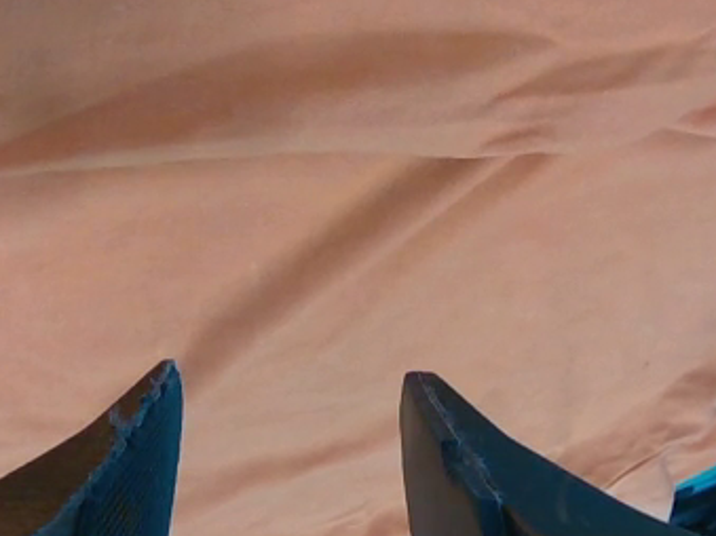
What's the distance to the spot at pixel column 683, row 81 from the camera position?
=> approx. 25.3 cm
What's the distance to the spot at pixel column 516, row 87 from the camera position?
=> approx. 21.9 cm
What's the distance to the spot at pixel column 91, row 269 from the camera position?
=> approx. 18.8 cm
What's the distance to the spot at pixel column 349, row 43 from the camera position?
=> approx. 18.2 cm
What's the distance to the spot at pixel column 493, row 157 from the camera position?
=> approx. 23.3 cm
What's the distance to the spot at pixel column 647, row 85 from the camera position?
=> approx. 24.6 cm
